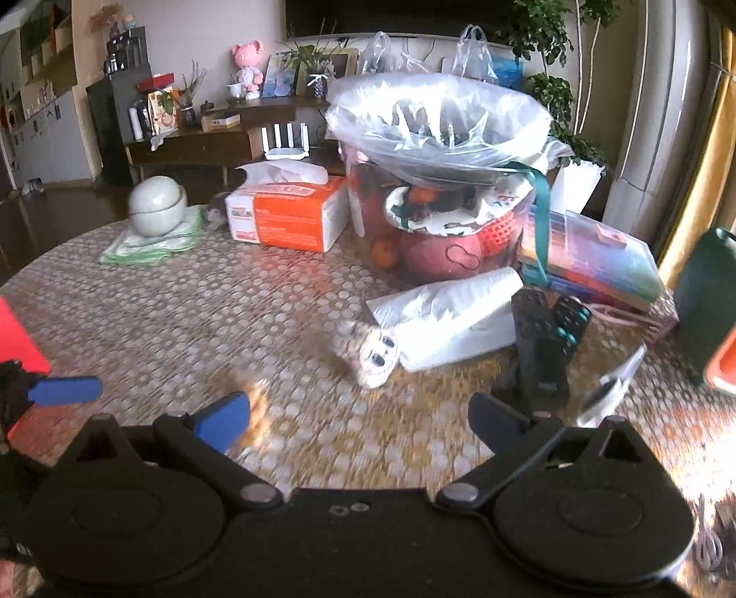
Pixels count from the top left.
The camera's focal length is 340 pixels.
Is the white bag at (451, 313) less than 70 cm away from where the picture was taken? Answer yes or no.
Answer: Yes.
The small striped white toy at (374, 352) vs the spot at pixel (194, 439): is the first one farther from the camera? Answer yes or no.
Answer: Yes.
Does the spot at pixel (75, 241) lie beyond 100 cm of the camera? Answer yes or no.
Answer: No.
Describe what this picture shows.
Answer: A black gripper with blue tips is over a table with a patterned cloth, holding items such as a tissue pack, remote controls, bowls and a clear bag-lined container, with a living room behind.
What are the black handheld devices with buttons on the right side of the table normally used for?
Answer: controlling a TV or other device
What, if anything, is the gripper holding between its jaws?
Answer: nothing
